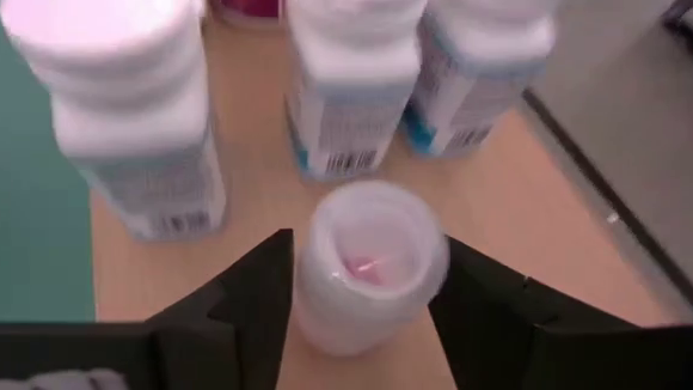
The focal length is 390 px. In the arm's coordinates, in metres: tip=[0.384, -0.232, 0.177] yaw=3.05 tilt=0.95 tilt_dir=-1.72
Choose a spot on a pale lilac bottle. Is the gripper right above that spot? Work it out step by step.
Pale lilac bottle: pixel (366, 247)
Going straight down, the gripper lands at: (355, 242)
Offset right in the picture ~ 0.000 m
Offset up in the picture ~ -0.008 m
Picture right, in the arm's axes = (cos(yaw), sin(yaw)) = (cos(3.05), sin(3.05)) = (-0.996, 0.091)
Picture up, in the arm's axes = (-sin(yaw), cos(yaw)) = (-0.091, -0.996)
Move = offset right * picture right + offset up * picture up = 0.000 * (-0.996, 0.091) + (-0.008) * (-0.091, -0.996) = (0.001, 0.008) m
New position = tip + move = (0.384, -0.232) + (0.001, 0.008) = (0.385, -0.224) m
Length of the move = sqrt(0.001**2 + 0.008**2) = 0.008 m
Lined up (within 0.02 m)? 0.008 < 0.02, so yes
